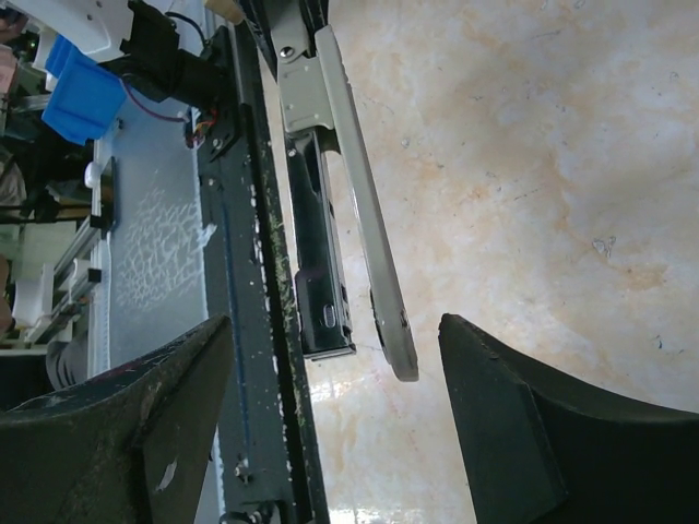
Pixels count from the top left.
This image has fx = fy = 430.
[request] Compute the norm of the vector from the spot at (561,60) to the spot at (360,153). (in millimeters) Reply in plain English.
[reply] The distance from the spot at (561,60) to the spot at (360,153) is 191 mm.
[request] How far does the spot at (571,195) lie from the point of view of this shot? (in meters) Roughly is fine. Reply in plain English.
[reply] Along the camera's viewing axis, the spot at (571,195) is 0.25 m out.
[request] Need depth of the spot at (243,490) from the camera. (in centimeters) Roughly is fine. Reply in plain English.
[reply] Relative to the camera, the spot at (243,490) sits at a depth of 43 cm.
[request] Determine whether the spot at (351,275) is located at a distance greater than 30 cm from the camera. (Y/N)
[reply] Y
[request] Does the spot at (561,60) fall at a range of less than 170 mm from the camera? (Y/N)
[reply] N
